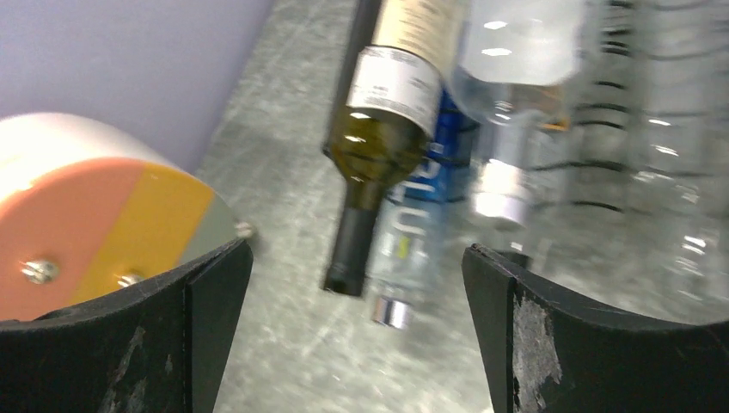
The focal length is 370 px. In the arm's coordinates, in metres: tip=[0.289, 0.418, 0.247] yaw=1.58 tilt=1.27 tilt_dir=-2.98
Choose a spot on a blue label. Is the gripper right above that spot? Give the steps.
Blue label: pixel (444, 139)
Going straight down, the gripper lands at: (474, 306)
Error right in the picture ≈ 0.002 m
Error up in the picture ≈ 0.136 m
Picture right, in the arm's axes = (cos(yaw), sin(yaw)) = (cos(1.58), sin(1.58)) = (-0.009, 1.000)
Picture up, in the arm's axes = (-sin(yaw), cos(yaw)) = (-1.000, -0.009)
Move = error right × picture right + error up × picture up = 0.002 × (-0.009, 1.000) + 0.136 × (-1.000, -0.009) = (-0.136, 0.001) m
New position = tip + move = (0.289, 0.418) + (-0.136, 0.001) = (0.153, 0.419) m
Length of the move = √((-0.136)² + 0.001²) = 0.136 m
Lined up (within 0.02 m)? 0.136 ≥ 0.02, so no
